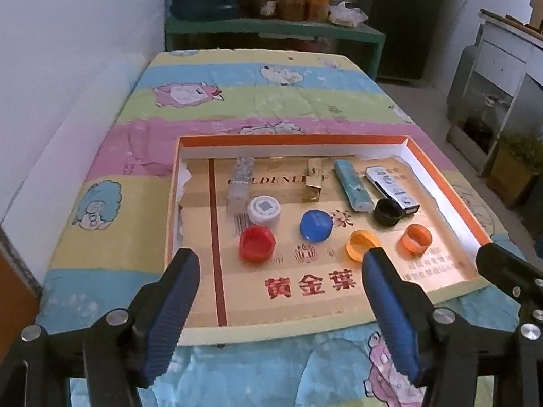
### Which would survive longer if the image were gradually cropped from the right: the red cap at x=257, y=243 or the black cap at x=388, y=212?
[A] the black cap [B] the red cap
[B] the red cap

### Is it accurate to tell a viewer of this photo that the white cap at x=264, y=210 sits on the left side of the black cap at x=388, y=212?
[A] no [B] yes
[B] yes

